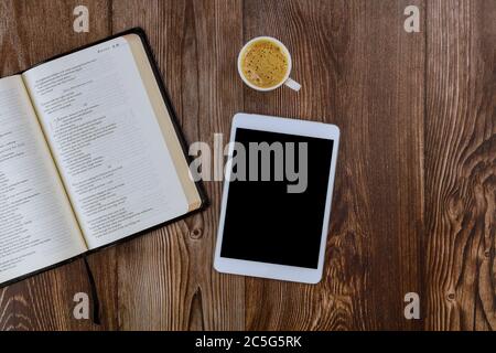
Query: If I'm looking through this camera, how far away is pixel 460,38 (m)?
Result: Pixel 460,38 sits about 0.911 metres away.
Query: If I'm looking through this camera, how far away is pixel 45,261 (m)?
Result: Pixel 45,261 sits about 0.892 metres away.
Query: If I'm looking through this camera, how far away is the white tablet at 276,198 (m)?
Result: The white tablet at 276,198 sits about 0.903 metres away.
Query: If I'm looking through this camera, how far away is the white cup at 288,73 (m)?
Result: The white cup at 288,73 sits about 0.900 metres away.
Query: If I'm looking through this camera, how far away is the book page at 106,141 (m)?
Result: The book page at 106,141 sits about 0.895 metres away.
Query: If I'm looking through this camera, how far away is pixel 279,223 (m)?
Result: Pixel 279,223 sits about 0.903 metres away.
